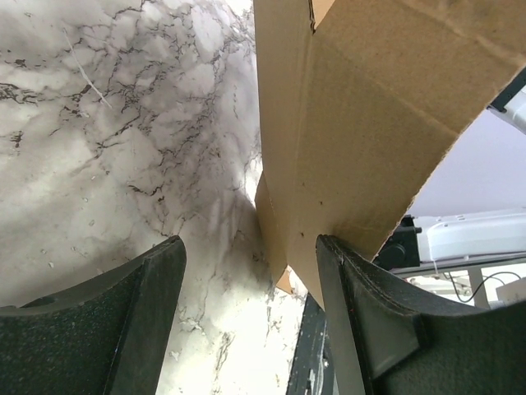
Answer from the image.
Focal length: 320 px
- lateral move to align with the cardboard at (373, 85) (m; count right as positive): 0.038
